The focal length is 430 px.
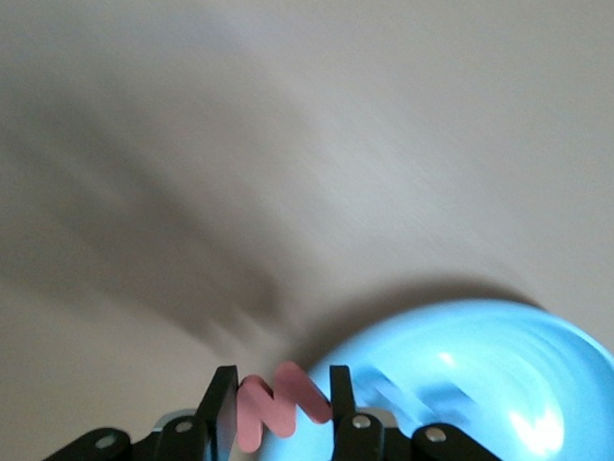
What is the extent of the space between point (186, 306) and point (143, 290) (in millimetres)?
20

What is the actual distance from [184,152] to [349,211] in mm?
78

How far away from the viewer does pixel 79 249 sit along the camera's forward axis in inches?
7.39

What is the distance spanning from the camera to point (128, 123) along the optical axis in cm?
17.9

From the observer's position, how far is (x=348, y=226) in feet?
0.65

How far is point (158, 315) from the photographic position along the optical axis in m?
0.20

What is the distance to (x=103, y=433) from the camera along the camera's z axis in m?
0.11

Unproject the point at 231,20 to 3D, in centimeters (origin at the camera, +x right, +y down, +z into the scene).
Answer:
(-3.1, -8.7, 17.4)

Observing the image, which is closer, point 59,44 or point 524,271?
point 59,44

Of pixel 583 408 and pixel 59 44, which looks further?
pixel 583 408

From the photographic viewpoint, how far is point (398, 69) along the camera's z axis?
185 mm

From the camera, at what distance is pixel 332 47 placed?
0.591ft

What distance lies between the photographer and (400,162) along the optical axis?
0.635 feet

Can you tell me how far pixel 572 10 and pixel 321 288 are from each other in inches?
6.67

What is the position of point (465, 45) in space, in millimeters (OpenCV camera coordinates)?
(70, -82, 185)

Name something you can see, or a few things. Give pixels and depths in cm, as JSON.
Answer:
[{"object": "pink zigzag letter", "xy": [280, 403], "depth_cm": 15.7}]

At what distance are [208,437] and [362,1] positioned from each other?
173mm

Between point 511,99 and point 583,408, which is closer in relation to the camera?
point 511,99
